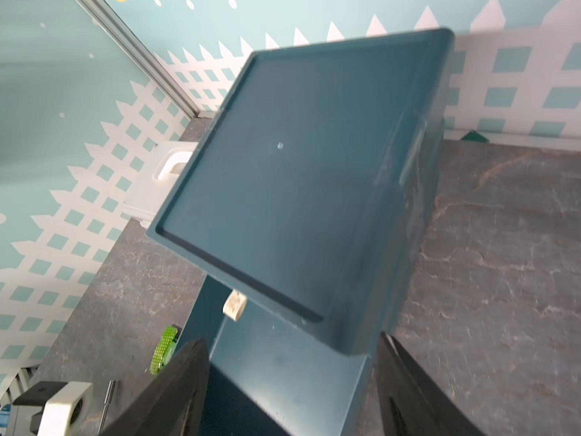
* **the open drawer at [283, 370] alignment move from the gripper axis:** 6 millimetres left and 170 millimetres down
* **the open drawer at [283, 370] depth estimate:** 271 millimetres
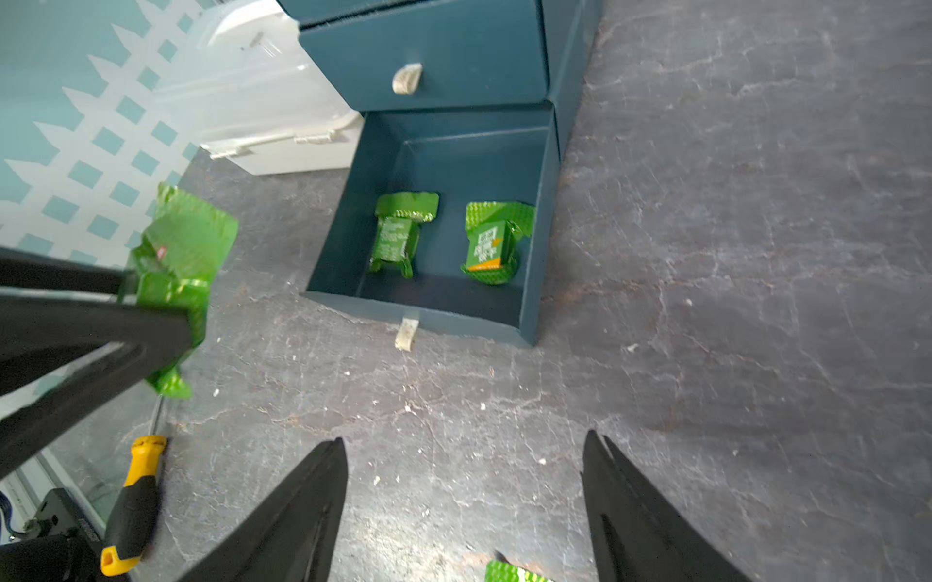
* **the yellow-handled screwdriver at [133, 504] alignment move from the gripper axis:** 314 millimetres left and 230 millimetres down
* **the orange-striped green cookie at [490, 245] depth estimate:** 267 millimetres
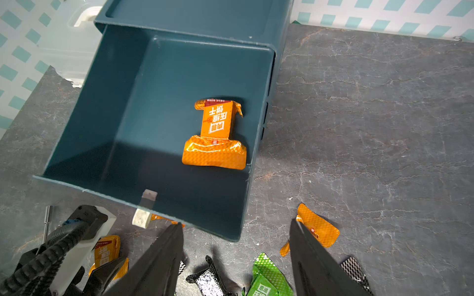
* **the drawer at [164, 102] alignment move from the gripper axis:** 90 millimetres left and 36 millimetres up
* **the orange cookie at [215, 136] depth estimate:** 177 millimetres
